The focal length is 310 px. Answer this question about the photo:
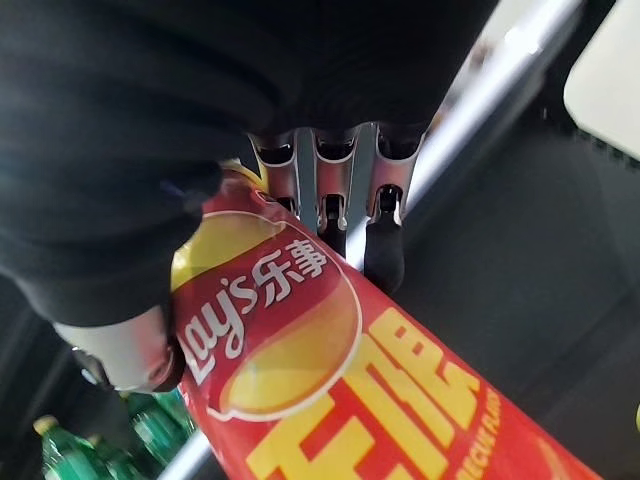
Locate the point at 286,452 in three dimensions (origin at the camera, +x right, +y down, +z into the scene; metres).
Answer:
(-0.004, 0.044, 0.070)

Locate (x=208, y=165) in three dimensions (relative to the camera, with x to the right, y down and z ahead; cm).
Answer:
(-1.9, -1.8, 6.2)

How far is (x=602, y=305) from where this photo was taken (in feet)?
1.374

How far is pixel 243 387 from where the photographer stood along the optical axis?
7.8 cm

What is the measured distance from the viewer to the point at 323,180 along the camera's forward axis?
0.450 ft

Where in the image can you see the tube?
(349, 380)

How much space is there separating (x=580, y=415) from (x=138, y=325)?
1.908 feet

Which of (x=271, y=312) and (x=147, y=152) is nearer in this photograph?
(x=147, y=152)

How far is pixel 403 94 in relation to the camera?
0.244 feet

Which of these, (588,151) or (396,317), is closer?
(396,317)

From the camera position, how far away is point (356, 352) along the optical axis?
81mm

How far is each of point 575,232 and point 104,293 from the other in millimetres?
550

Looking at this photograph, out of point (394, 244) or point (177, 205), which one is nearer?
point (177, 205)

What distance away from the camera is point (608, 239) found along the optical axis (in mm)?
416

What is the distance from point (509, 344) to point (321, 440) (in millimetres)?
494

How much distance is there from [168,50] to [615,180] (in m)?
0.570

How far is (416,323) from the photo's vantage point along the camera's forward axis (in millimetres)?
87

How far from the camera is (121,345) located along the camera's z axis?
7.4 cm
